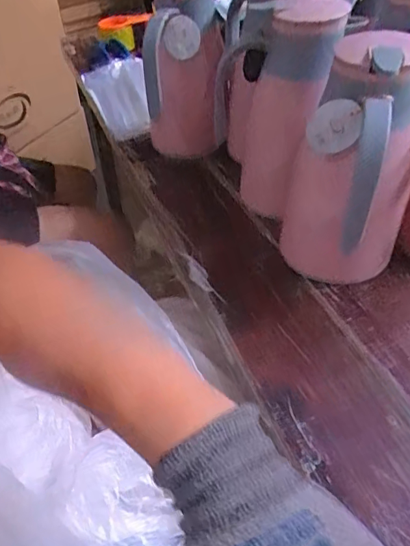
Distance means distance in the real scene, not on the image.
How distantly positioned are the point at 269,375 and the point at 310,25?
395mm

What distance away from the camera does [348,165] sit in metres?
0.502

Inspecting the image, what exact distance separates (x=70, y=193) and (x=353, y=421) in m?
1.015

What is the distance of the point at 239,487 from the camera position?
21.2cm

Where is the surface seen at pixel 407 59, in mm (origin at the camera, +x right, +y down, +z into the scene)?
(174, -184, 447)

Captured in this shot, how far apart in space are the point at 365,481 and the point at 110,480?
24.5cm

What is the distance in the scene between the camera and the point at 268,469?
22.3 centimetres

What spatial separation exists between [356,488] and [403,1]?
1.832ft

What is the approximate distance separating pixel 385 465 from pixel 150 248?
1258 mm

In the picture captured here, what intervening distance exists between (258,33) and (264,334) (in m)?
0.360

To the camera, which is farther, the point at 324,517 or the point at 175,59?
the point at 175,59

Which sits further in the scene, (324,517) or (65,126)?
(65,126)

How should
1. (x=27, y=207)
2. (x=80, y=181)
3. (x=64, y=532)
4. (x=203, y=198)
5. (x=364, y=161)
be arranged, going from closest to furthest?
1. (x=64, y=532)
2. (x=364, y=161)
3. (x=203, y=198)
4. (x=27, y=207)
5. (x=80, y=181)

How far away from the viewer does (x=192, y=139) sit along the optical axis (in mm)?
965

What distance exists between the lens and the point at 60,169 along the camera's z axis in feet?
3.959

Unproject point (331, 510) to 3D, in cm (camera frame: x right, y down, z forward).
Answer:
(5.9, 11.1, 21.1)

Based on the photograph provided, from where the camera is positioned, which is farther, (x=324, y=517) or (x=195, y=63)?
(x=195, y=63)

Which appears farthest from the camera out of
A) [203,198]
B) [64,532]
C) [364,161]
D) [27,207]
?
[27,207]

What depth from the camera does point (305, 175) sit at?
0.569 metres

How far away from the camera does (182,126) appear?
91.9 cm

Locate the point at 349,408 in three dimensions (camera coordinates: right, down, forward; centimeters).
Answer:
(14.6, 13.9, 47.3)

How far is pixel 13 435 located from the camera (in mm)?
485

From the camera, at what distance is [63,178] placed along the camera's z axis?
3.990 ft
